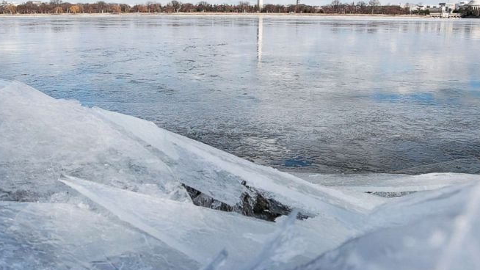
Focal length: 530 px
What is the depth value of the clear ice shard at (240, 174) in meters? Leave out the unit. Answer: 1.46
